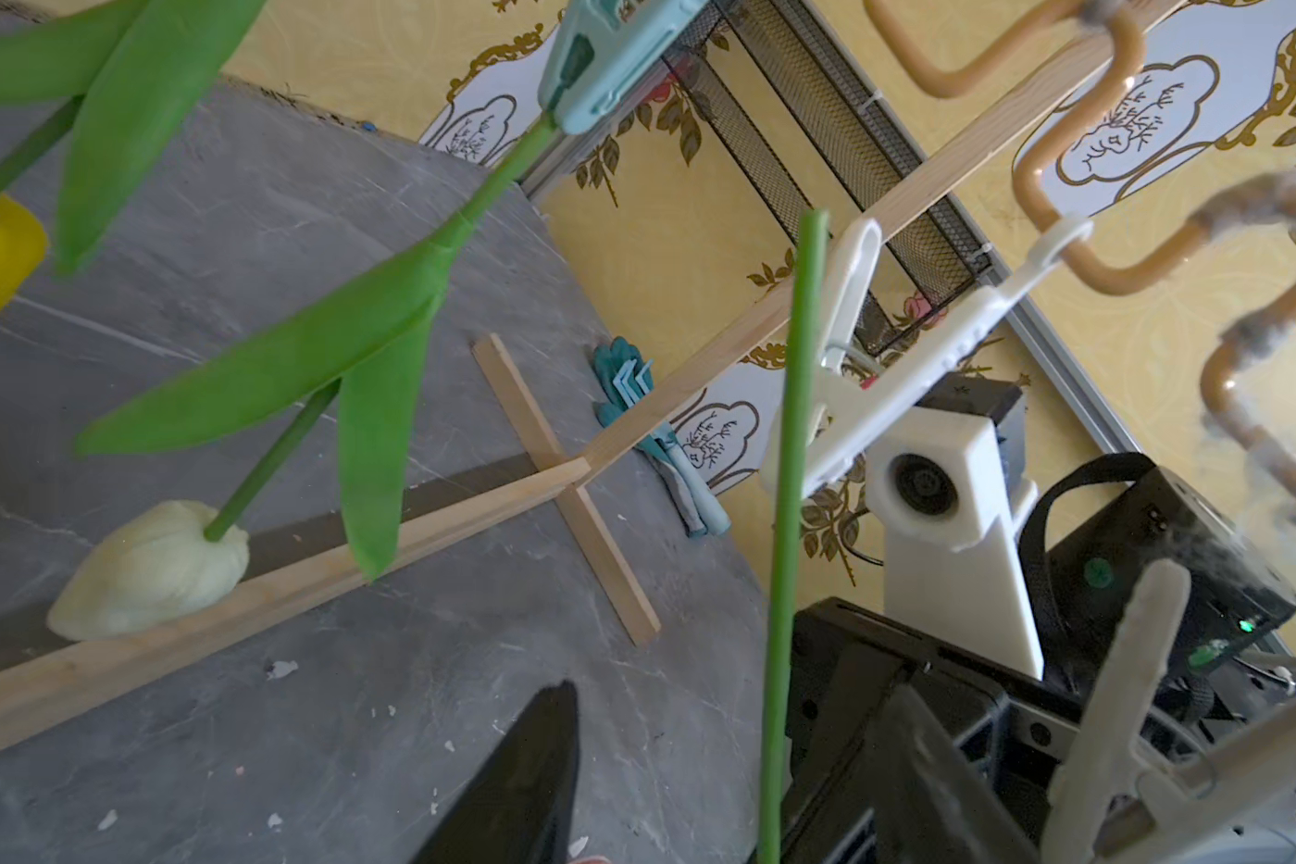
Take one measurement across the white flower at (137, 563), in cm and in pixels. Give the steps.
Real span ~ 3.0 cm
Edge pixels: (116, 528), (171, 620)
Span in pixels = sqrt((171 - 116)**2 + (620 - 528)**2) = 107 px
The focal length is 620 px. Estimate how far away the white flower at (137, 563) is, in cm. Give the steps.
Distance = focal length * real span / span in pixels = 620 * 3.0 / 107 = 17.4 cm
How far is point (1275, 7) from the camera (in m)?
0.603
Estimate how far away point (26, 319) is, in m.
0.286
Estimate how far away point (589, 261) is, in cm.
85.9
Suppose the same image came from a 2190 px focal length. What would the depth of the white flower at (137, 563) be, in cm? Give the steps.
Distance = focal length * real span / span in pixels = 2190 * 3.0 / 107 = 61.4 cm
